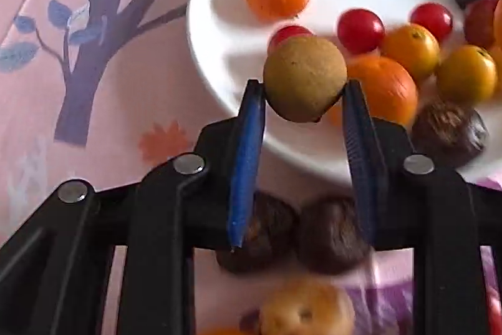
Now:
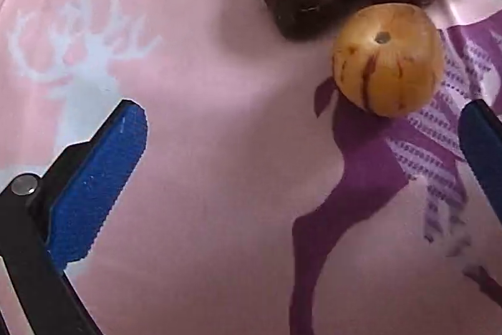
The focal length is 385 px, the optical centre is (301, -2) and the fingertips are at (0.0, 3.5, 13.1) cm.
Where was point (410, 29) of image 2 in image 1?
[327, 311]
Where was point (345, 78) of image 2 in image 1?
out of view
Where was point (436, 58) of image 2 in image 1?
[344, 334]
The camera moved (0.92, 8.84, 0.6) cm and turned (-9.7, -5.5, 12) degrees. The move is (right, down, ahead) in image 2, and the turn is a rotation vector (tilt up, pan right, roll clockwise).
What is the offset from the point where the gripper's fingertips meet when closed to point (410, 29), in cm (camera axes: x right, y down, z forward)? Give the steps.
In image 1: (327, 311)
Lens distortion: too large to triangulate
Depth ≈ 12.0 cm
Right of the camera = (x - centre x) × depth / focal length = (410 - 301) × 12.0 / 385 = 3.4 cm
Down from the camera = (y - centre y) × depth / focal length = (29 - (-2)) × 12.0 / 385 = 1.0 cm
Offset = (right, down, depth) - fingertips = (3.4, 1.0, 12.0) - (0.0, 3.5, 13.1) = (3.4, -2.5, -1.1) cm
Between the fingers? no
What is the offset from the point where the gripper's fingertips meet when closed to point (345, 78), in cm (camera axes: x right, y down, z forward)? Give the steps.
In image 1: out of view, so can't triangulate
Depth ≈ 12.1 cm
Right of the camera = (x - centre x) × depth / focal length = (345 - 301) × 12.1 / 385 = 1.4 cm
Down from the camera = (y - centre y) × depth / focal length = (78 - (-2)) × 12.1 / 385 = 2.5 cm
Offset = (right, down, depth) - fingertips = (1.4, 2.5, 12.1) - (0.0, 3.5, 13.1) = (1.4, -1.0, -1.0) cm
Between the fingers? maybe
